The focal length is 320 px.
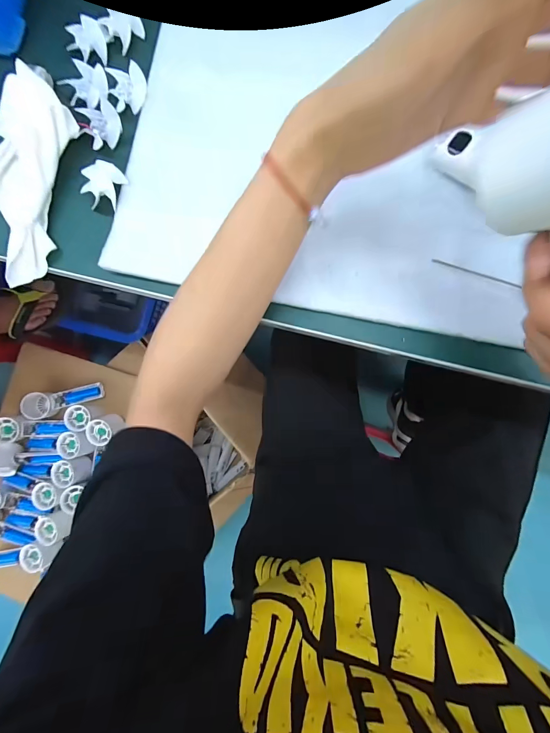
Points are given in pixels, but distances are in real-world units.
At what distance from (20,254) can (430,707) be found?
45.1cm

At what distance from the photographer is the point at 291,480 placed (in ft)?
1.538

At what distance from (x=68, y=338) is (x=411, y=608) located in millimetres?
1048

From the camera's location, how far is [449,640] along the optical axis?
8.69 inches

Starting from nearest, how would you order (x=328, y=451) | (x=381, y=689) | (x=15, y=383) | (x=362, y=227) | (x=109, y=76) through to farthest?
(x=381, y=689)
(x=362, y=227)
(x=109, y=76)
(x=328, y=451)
(x=15, y=383)

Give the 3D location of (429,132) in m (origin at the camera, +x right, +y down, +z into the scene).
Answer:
(0.089, -0.134, 0.184)

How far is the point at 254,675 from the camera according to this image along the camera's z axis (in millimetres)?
159

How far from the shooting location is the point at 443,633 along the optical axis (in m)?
0.225

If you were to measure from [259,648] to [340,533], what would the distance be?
1.005 ft

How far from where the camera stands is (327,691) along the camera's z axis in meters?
0.178

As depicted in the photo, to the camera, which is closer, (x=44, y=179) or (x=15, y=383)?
(x=44, y=179)

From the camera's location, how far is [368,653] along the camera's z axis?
218 mm

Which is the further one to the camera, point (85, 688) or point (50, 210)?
point (50, 210)

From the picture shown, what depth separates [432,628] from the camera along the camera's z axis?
230 mm

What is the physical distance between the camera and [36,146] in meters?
0.273

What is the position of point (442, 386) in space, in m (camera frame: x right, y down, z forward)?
(0.223, 0.026, 0.427)

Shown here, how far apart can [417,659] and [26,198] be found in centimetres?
47.2

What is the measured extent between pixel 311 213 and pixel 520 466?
0.414m

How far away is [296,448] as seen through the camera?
47.7 cm

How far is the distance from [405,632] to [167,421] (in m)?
0.233

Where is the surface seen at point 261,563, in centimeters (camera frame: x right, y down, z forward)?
(-1.6, 22.3, 36.2)

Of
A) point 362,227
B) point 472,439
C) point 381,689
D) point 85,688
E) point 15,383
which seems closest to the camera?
point 85,688

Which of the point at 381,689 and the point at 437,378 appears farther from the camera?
the point at 437,378
